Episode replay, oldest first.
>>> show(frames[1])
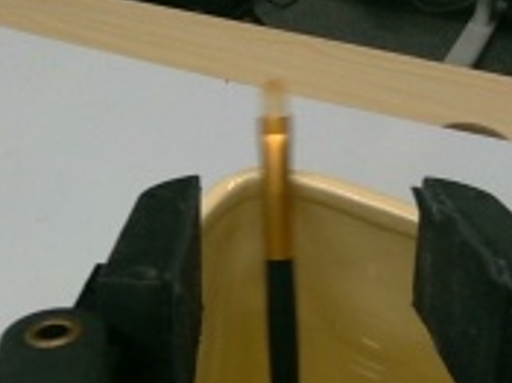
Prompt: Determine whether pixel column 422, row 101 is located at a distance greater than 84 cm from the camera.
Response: No.

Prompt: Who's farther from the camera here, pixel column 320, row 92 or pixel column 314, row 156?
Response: pixel column 320, row 92

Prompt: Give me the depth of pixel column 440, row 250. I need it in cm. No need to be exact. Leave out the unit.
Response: 9

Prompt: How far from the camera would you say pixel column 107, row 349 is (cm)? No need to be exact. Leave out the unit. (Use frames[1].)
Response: 7

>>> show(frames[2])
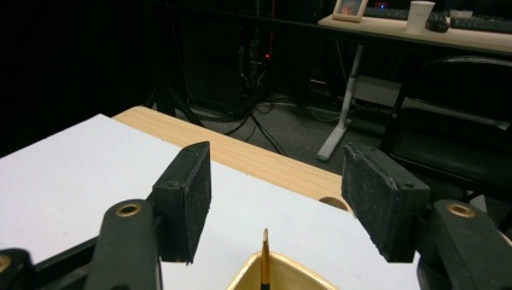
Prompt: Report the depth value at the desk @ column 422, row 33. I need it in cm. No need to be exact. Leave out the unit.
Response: 96

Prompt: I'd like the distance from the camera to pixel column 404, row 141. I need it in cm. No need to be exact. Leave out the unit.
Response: 93

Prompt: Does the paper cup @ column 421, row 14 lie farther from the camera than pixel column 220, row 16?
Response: No.

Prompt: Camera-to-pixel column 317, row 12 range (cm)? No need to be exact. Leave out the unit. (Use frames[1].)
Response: 179

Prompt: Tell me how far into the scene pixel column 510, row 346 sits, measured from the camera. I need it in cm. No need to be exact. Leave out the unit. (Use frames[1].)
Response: 7

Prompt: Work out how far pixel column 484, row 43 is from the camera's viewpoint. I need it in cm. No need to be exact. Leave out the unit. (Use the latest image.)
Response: 86

